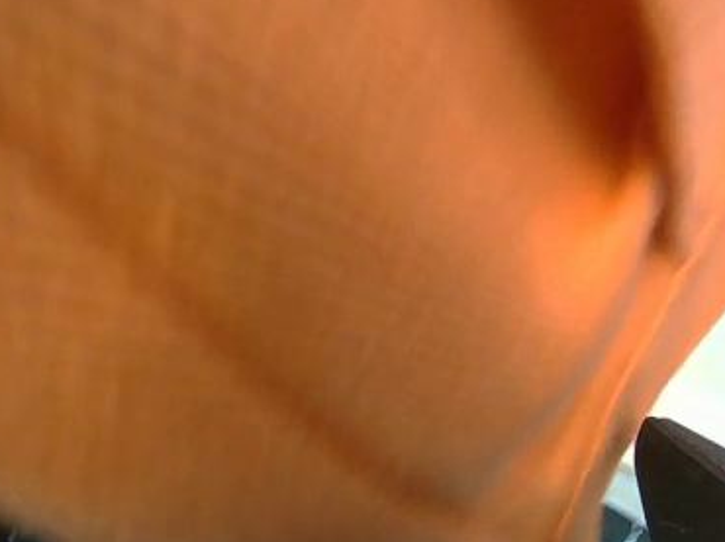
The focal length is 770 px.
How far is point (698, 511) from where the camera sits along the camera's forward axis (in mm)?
112

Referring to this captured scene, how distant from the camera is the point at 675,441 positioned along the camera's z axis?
0.398ft

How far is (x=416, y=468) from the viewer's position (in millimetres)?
106

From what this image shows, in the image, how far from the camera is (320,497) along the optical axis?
9.7cm

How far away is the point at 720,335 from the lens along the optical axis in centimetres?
49.7

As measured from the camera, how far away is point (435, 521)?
11.2 cm
